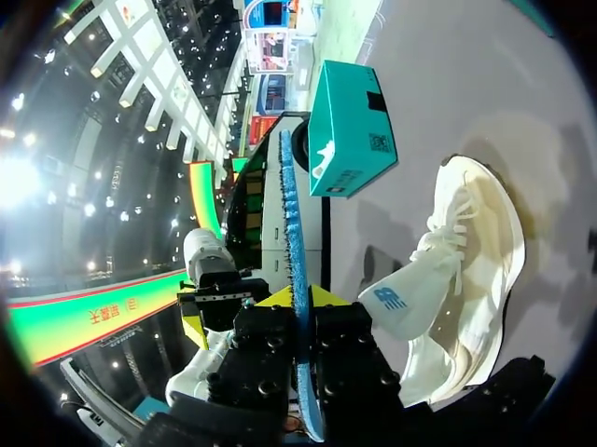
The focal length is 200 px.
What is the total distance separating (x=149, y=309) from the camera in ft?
12.537

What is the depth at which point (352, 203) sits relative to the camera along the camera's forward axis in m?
0.670

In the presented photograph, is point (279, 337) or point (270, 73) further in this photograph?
point (270, 73)

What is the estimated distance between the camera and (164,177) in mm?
5175

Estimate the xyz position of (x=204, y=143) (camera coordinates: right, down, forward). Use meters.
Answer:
(-3.618, -2.679, 6.515)

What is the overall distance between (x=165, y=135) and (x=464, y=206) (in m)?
7.116

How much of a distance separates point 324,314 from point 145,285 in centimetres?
595.4

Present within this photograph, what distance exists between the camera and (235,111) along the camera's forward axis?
22.316ft

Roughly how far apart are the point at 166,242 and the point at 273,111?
18.833ft

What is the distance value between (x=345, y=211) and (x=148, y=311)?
597.4cm

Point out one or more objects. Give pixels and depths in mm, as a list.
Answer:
- insole [290, 213]: 105 mm

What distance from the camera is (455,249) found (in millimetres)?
133

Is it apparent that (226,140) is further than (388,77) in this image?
Yes

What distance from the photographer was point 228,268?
28.1cm

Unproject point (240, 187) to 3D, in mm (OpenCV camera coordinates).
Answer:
(-837, -376, 2641)

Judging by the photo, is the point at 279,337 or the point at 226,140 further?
the point at 226,140

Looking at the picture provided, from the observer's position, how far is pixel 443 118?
21.5cm

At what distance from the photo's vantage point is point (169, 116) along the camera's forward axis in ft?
16.216
